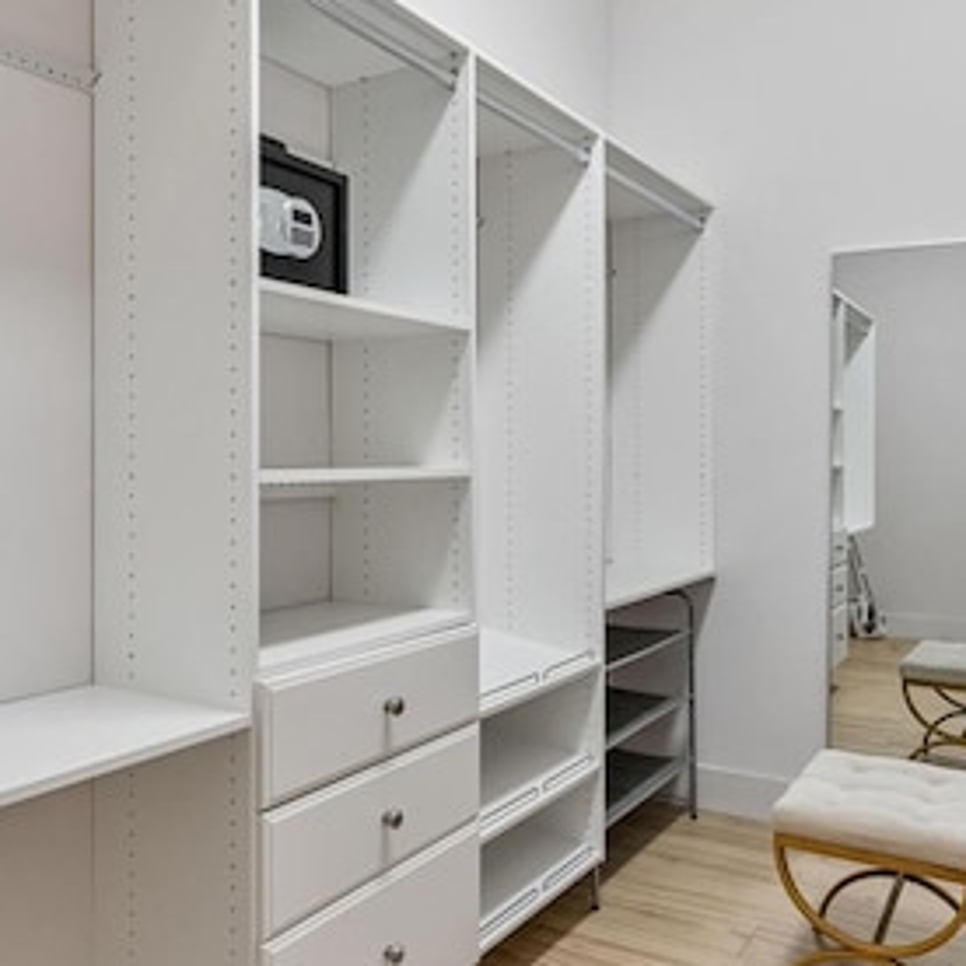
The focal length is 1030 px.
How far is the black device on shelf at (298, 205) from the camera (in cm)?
194.7
